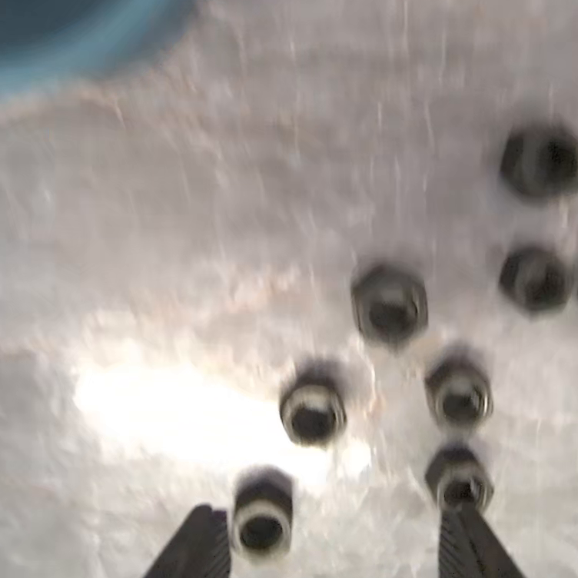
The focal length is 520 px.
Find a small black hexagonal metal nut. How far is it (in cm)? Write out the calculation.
Position in the image: (456, 476)
Edge pixels: (432, 494), (484, 468)
Size in the image = √((484 − 432)² + (494 − 468)²) = 58 px
True size ≈ 2.1 cm
Distance = focal length × true size ÷ size in the image = 520 × 2.1 ÷ 58 = 18.8 cm
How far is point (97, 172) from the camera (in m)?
0.165
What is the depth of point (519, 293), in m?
0.176
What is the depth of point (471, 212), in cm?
18.0
